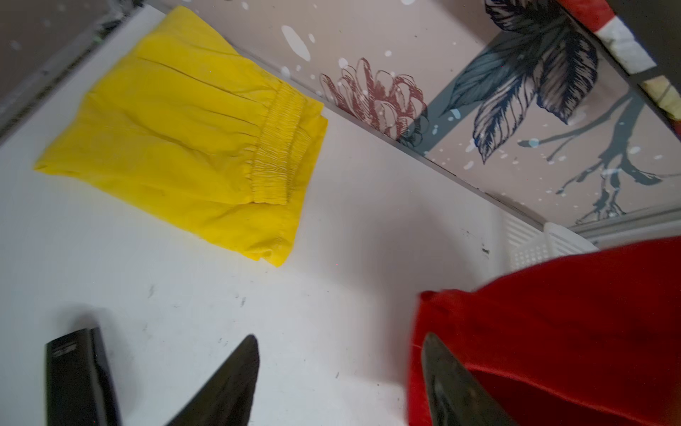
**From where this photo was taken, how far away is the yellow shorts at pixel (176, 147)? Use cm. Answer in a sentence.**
The yellow shorts at pixel (176, 147) sits about 28.7 centimeters away.

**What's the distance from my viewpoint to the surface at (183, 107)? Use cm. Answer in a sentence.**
Its depth is about 31.4 centimeters.

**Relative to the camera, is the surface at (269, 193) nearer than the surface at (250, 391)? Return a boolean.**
False

